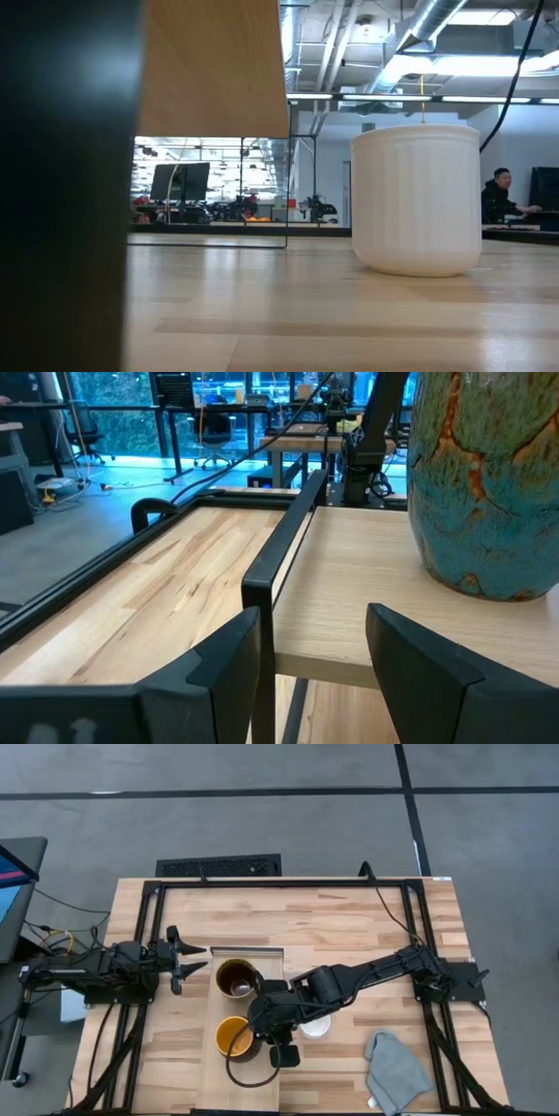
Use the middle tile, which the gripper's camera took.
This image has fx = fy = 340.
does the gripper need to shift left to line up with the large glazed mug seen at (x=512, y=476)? No.
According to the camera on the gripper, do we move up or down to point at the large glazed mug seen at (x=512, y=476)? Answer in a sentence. Going by the hand-eye camera, the hand must shift toward the large glazed mug seen at (x=512, y=476) up.
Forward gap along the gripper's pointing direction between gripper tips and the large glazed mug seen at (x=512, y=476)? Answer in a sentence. Only counting the approach direction, the large glazed mug seen at (x=512, y=476) is forward of the fingertip plane by 2.8 cm.
